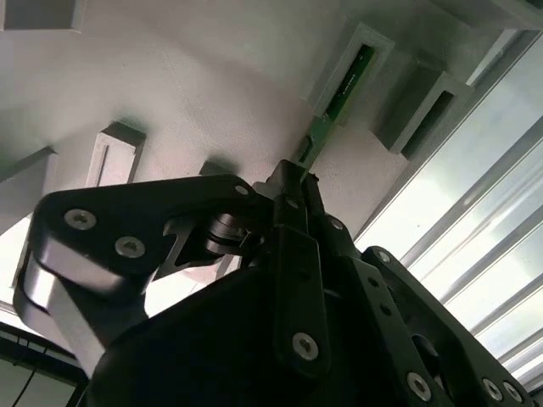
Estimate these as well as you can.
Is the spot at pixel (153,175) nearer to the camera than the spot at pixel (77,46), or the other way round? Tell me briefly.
The spot at pixel (77,46), it seems.
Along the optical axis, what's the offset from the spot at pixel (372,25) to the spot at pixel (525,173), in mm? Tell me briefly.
Approximately 37 mm.
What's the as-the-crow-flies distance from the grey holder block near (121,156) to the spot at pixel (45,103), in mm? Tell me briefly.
approx 42 mm
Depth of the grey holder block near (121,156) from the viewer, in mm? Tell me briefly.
155 mm or so.
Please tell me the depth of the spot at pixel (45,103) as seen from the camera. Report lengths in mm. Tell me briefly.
The depth is 152 mm.
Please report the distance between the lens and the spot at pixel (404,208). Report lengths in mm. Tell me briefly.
It's 184 mm away.
